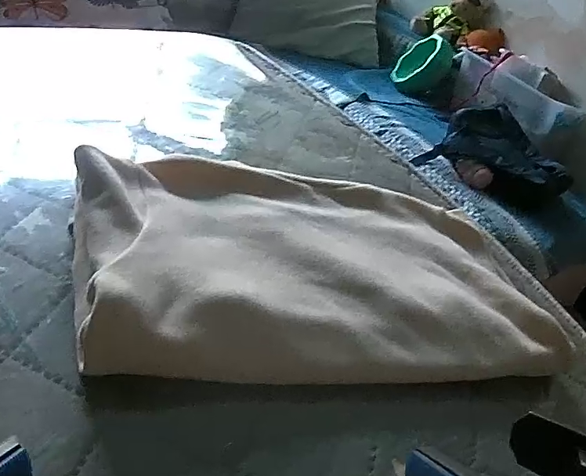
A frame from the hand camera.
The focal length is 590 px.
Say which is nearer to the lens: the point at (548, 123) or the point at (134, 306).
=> point at (134, 306)
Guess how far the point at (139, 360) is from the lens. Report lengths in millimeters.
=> 220
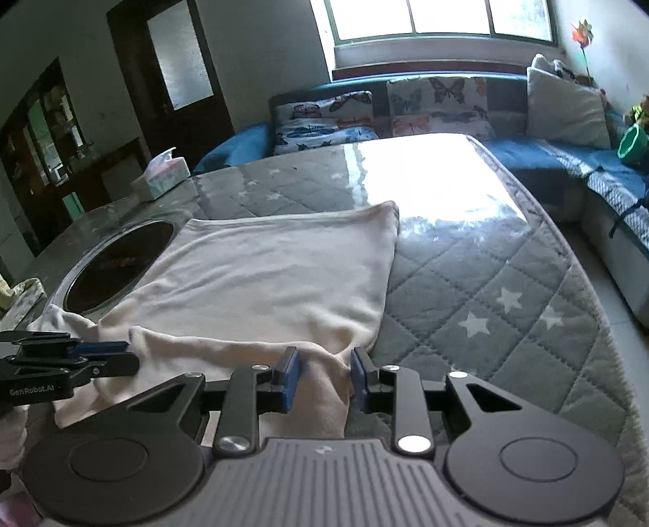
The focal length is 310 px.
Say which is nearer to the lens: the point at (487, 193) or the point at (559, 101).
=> point at (487, 193)
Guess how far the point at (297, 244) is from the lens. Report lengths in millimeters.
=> 305
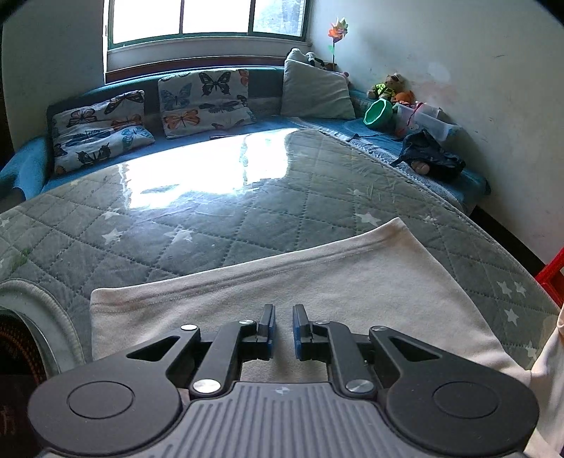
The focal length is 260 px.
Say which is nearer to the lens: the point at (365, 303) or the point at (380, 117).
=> point at (365, 303)
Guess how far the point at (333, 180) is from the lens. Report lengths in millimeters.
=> 336
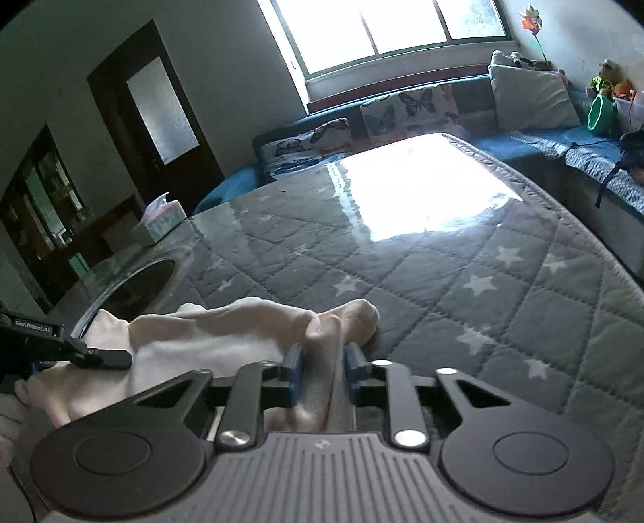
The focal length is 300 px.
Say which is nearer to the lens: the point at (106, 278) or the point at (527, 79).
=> point at (106, 278)
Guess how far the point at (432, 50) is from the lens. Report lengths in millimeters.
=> 1798
